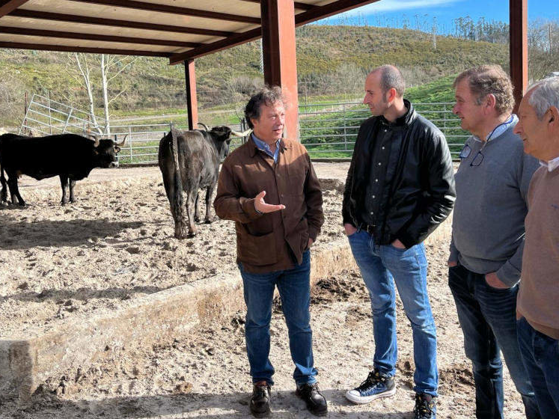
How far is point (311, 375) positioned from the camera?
8.89 feet

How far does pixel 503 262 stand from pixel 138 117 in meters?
44.6

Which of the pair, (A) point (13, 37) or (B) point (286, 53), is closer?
(B) point (286, 53)

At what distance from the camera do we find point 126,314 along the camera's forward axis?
3296mm

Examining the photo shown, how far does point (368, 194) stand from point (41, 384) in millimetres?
2175

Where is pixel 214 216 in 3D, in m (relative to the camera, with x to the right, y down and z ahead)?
(-0.98, 0.11, 7.50)

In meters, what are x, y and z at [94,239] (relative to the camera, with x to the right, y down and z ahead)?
(-2.27, 0.37, 6.13)

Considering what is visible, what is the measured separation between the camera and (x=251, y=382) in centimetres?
298

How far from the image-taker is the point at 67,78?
177 ft

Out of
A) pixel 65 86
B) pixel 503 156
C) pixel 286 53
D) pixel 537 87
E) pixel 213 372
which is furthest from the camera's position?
pixel 65 86

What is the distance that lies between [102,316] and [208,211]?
13.4ft

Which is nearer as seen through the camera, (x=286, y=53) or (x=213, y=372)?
(x=213, y=372)

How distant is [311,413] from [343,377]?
43 centimetres

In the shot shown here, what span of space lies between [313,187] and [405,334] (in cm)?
141

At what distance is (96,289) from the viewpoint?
426 centimetres

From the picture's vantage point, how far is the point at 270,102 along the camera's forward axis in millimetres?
2545

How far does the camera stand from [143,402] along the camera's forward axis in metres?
2.77

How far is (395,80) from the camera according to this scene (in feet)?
8.13

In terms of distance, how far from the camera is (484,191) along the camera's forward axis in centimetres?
207

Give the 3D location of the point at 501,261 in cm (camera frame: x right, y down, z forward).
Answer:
(92, 22, 206)

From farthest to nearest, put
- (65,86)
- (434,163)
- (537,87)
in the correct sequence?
(65,86)
(434,163)
(537,87)

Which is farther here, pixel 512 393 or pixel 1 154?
pixel 1 154

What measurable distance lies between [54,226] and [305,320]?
17.6ft
